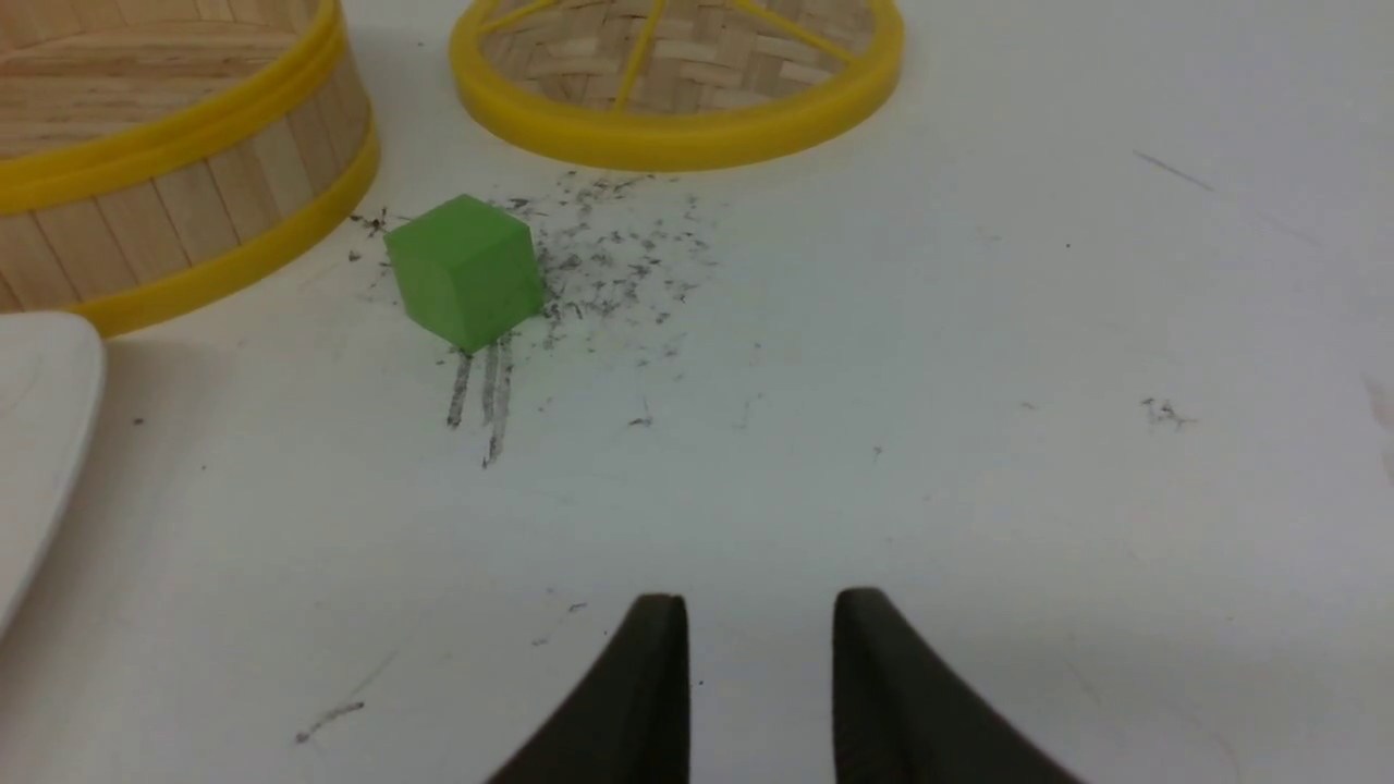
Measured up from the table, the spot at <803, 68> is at 2.2 cm.
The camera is 21.3 cm above the table.
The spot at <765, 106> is 1.8 cm above the table.
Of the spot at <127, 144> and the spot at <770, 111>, the spot at <770, 111> is lower.
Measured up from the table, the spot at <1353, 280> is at 0.0 cm.
